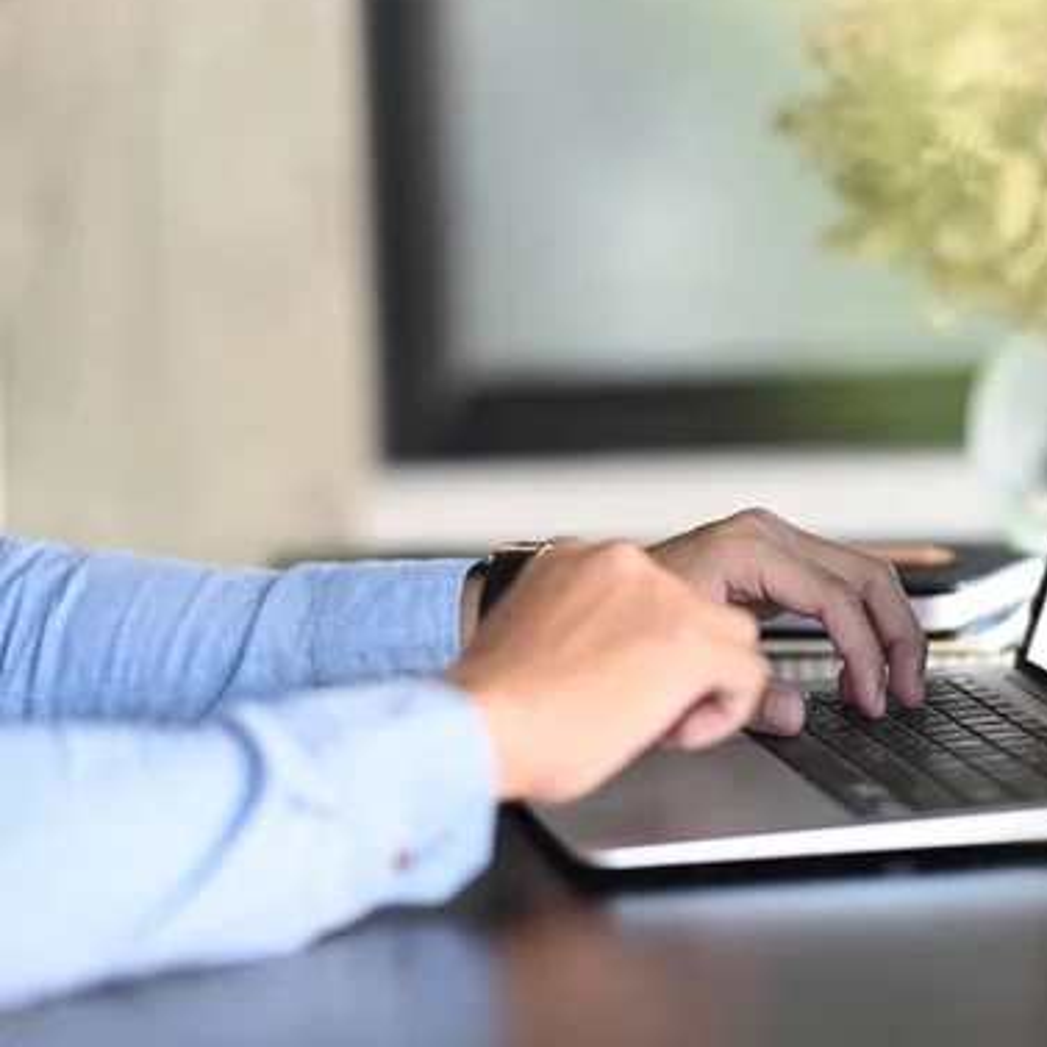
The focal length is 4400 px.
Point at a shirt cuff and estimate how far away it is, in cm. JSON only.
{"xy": [392, 781], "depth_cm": 138.9}
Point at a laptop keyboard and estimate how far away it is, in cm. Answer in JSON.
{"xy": [942, 756], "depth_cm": 158.3}
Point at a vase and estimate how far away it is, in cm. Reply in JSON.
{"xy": [1034, 426], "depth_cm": 207.1}
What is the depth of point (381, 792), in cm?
138.9
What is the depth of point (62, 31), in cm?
277.5
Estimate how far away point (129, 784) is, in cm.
136.9
